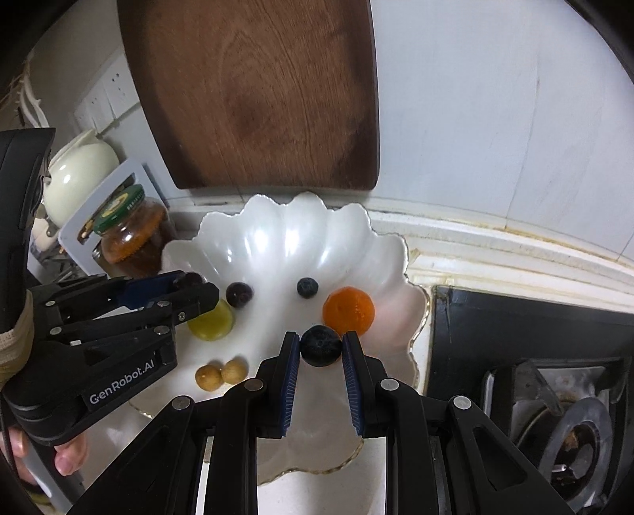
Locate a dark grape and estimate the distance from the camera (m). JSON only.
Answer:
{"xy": [239, 294], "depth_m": 0.243}

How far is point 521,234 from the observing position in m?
0.215

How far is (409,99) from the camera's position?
0.159 m

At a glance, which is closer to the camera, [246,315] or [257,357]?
[257,357]

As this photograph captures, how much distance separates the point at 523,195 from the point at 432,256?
0.134 m

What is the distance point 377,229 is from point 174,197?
1.094 feet

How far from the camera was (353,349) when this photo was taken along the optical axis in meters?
0.102

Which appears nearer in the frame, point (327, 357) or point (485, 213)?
point (327, 357)

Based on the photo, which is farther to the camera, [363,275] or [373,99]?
[363,275]

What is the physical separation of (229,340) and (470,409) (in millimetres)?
226

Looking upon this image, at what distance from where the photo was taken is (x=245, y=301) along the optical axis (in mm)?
250

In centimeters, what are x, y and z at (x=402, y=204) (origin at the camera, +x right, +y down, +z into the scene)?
(9.0, -7.4, 25.1)

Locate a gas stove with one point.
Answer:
[554,396]

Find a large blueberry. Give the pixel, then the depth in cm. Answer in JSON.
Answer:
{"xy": [319, 345], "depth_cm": 11.9}

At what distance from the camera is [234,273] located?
278 millimetres

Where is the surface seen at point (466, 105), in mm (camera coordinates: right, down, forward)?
(124, -140, 143)

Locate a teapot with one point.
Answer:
(79, 174)

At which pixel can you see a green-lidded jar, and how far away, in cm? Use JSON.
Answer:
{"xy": [130, 238], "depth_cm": 21.0}

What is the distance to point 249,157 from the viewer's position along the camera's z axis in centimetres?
21.8

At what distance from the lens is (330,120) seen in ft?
0.550

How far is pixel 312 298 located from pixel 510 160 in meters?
0.248

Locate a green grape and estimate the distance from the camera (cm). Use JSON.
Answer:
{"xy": [211, 322], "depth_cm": 21.3}

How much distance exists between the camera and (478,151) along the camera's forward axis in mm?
171
